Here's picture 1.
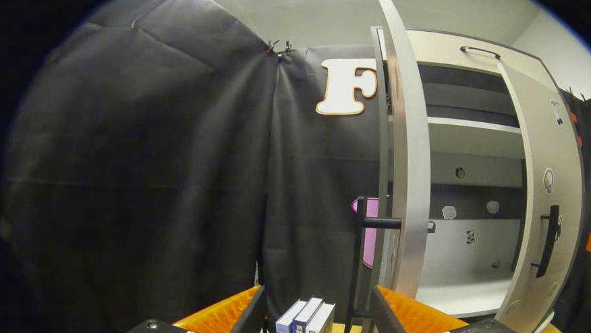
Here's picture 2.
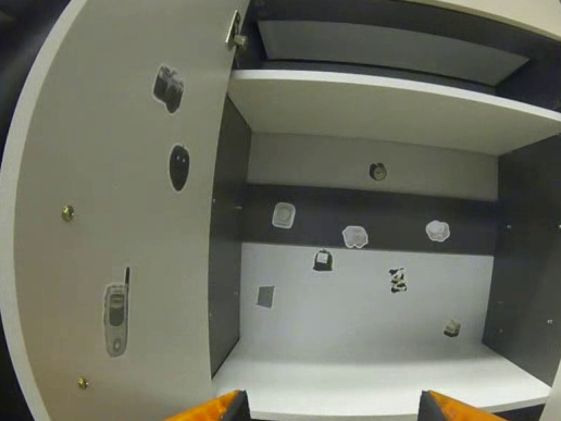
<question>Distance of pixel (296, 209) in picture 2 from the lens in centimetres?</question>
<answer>61.6 cm.</answer>
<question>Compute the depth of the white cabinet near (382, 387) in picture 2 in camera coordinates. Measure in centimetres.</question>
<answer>About 40.6 cm from the camera.</answer>
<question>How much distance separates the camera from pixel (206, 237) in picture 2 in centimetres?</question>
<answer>Maybe 35.1 cm.</answer>
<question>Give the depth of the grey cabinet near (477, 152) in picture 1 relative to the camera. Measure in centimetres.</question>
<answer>The grey cabinet near (477, 152) in picture 1 sits about 46.5 cm away.</answer>
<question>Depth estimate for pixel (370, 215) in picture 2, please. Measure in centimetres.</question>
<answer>Close to 59.8 cm.</answer>
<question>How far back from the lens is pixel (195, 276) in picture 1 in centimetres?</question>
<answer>About 40.3 cm.</answer>
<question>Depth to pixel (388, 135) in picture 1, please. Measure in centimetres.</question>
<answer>Somewhere near 30.5 cm.</answer>
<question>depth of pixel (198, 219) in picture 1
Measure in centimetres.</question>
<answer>Estimated at 44.4 cm.</answer>
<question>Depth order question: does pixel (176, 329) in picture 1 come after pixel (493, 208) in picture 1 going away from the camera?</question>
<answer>no</answer>
